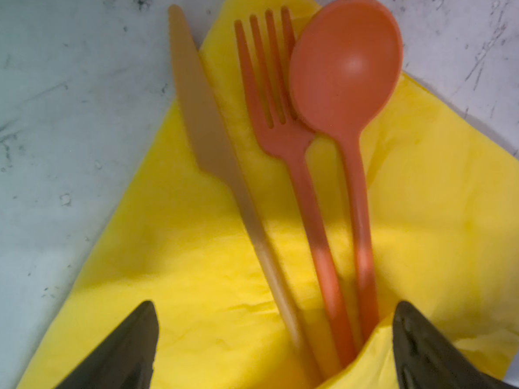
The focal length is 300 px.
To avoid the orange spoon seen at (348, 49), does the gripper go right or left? left
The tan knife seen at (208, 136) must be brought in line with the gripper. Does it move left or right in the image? right
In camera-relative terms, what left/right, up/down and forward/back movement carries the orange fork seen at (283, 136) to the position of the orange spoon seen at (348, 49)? right: 2.1 centimetres; up: 2.7 centimetres; back: 1.2 centimetres
